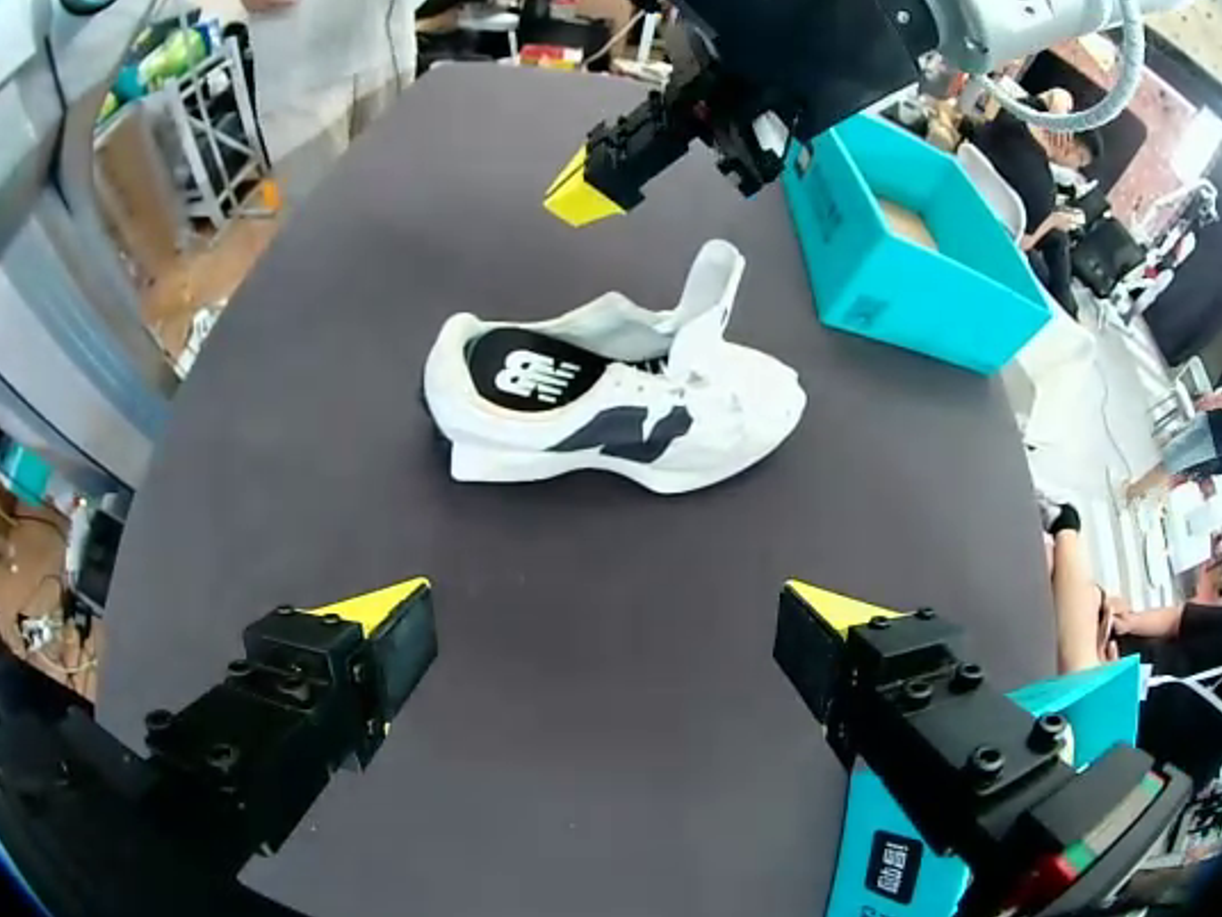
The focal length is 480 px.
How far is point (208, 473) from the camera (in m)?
0.30
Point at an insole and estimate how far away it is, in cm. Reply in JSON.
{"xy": [525, 372], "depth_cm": 30.8}
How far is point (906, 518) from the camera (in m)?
0.38
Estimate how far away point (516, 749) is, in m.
0.26
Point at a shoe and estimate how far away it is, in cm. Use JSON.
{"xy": [623, 388], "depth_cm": 28.1}
